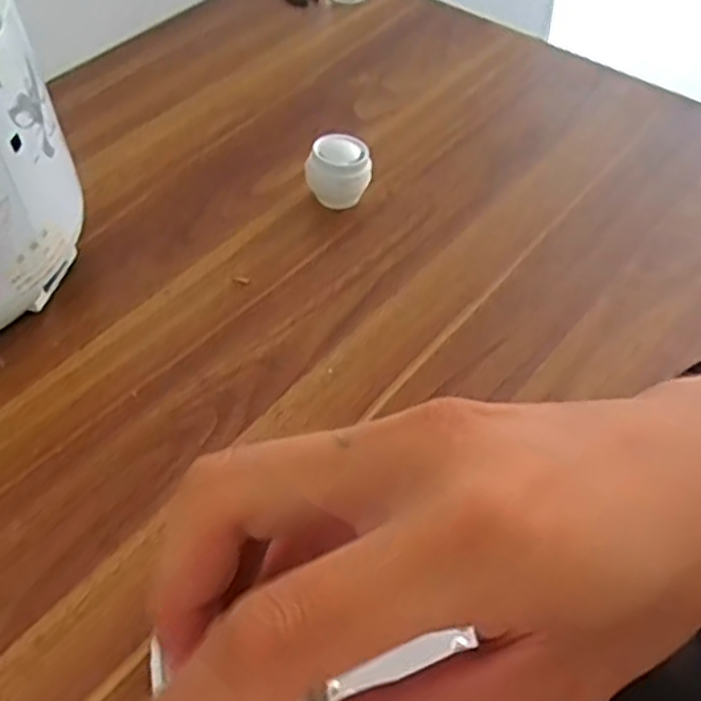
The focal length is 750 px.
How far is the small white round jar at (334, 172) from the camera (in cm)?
53.7
